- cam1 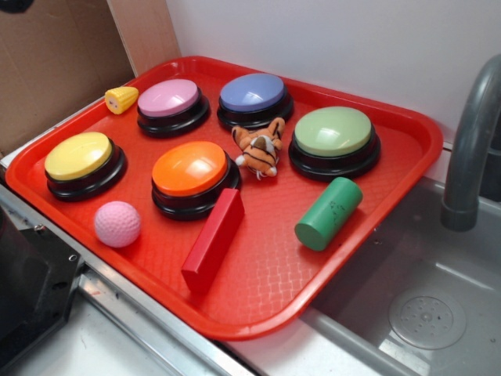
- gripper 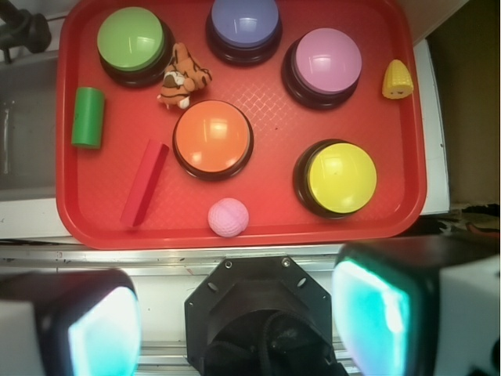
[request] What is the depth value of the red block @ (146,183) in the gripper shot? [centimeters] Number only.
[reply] 26.6
